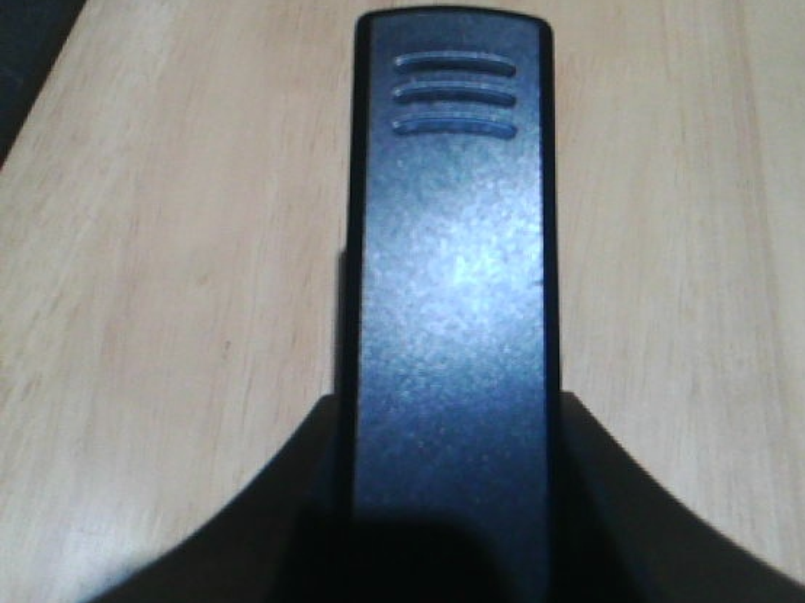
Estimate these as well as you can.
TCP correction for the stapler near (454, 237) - right 0.001 meters, up 0.040 meters
